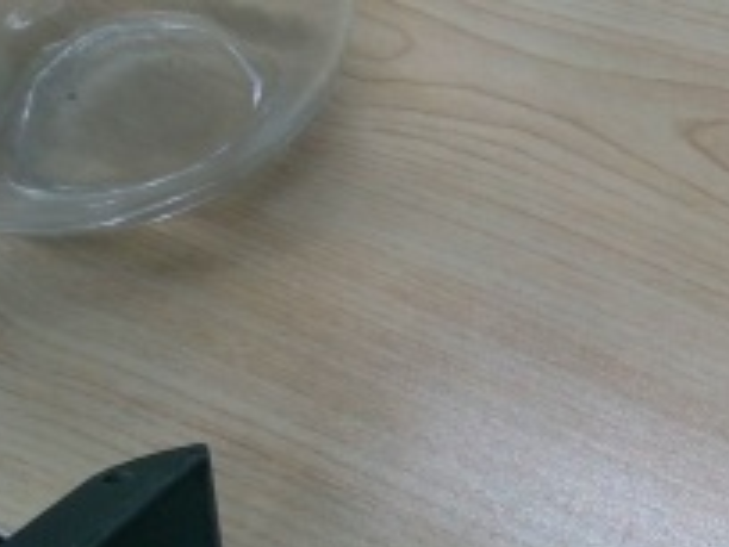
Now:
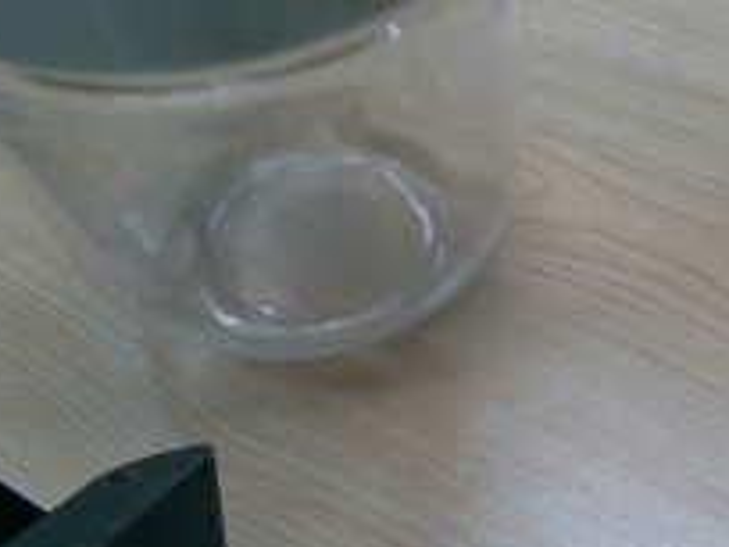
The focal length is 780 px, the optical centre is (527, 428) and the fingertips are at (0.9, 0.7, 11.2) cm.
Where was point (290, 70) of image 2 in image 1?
out of view
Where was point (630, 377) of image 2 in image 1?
[499, 237]
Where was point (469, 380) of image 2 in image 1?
[313, 253]
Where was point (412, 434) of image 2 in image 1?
[247, 316]
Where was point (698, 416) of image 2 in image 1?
[578, 274]
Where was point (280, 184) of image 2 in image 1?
[97, 60]
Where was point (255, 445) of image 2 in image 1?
[64, 341]
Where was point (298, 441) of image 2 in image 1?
[113, 333]
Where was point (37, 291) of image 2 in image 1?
out of view
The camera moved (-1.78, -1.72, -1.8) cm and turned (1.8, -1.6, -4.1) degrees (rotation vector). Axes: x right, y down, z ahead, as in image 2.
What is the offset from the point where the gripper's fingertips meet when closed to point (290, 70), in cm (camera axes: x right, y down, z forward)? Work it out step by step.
Same point in image 1: out of view, so can't triangulate
Depth by eye ~ 14.0 cm
Right of the camera = (x - centre x) * depth / focal length = (290 - 527) * 14.0 / 780 = -4.3 cm
Down from the camera = (y - centre y) * depth / focal length = (70 - 428) * 14.0 / 780 = -6.4 cm
From the fingertips = (right, down, depth) - fingertips = (-4.3, -6.4, 14.0) - (0.9, 0.7, 11.2) = (-5.2, -7.1, 2.8) cm
Would the fingertips close on that exact spot? no
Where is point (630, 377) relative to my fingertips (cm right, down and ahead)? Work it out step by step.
Same point in image 1: (499, 237)
Lens distortion: small
With the camera's turn undone = (499, 237) rotated by (-1.8, 1.6, 4.1) degrees = (534, 262)
Disparity in y = 262 - 377 = -115 px
Pixels from centre = 262 - 428 = -166 px
Depth = (focal length * move down - pixels from centre * move ahead) / disparity = (780 * (-1.72) - (-166) * (-1.8)) / (-115) = (-1341.6 - 298.8) / (-115) = -1640.4 / (-115) = 14.3 cm
Right of the camera = (x - centre x) * depth / focal length = (630 - 527) * 14.3 / 780 = 1.9 cm
Down from the camera = (y - centre y) * depth / focal length = (377 - 428) * 14.3 / 780 = -0.9 cm
From the fingertips = (right, down, depth) - fingertips = (1.9, -0.9, 14.3) - (0.9, 0.7, 11.2) = (1.0, -1.6, 3.1) cm
Would the fingertips close on that exact spot? no
